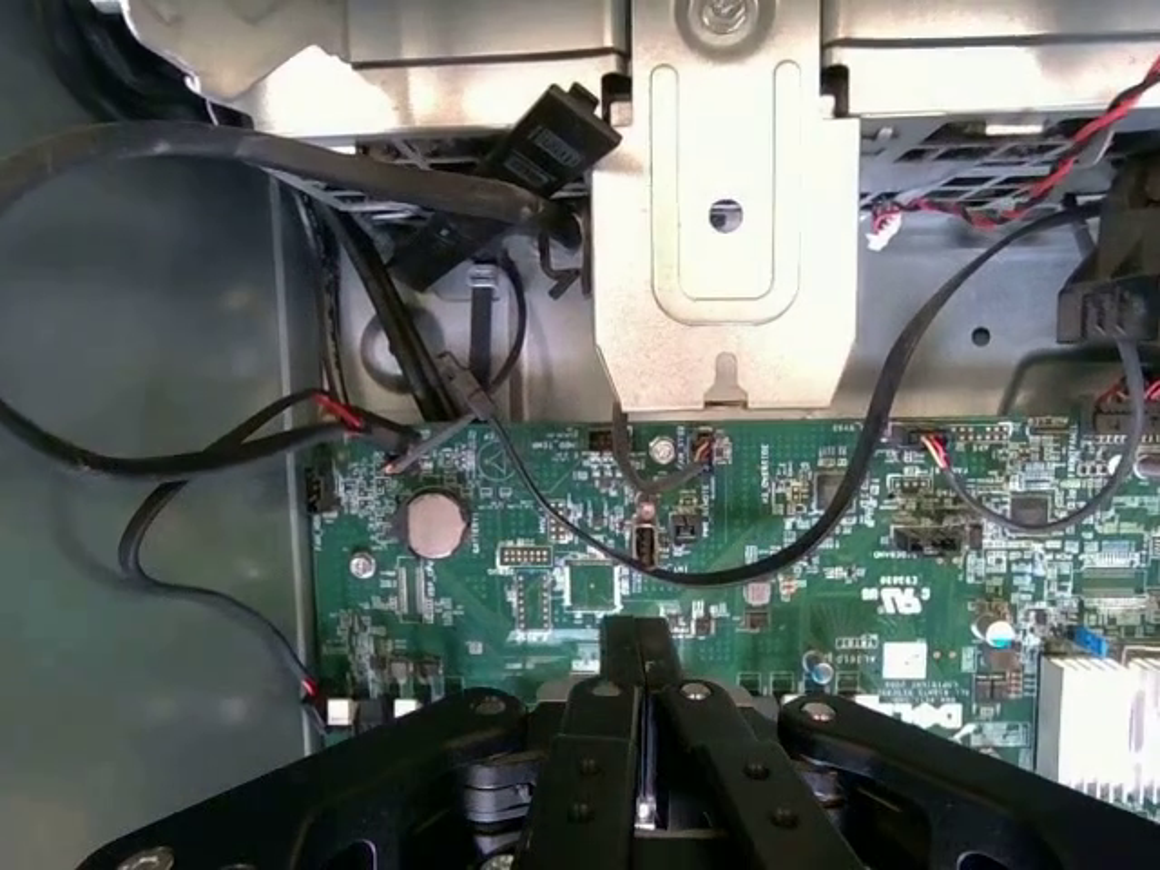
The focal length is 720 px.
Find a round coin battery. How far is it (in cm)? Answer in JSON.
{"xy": [434, 526], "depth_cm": 21.9}
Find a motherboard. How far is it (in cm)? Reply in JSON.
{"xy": [542, 599], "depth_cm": 22.5}
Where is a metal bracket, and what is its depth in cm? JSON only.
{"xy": [725, 234], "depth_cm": 13.1}
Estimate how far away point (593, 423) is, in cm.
21.8
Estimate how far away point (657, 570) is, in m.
0.201
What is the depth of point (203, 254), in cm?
17.7
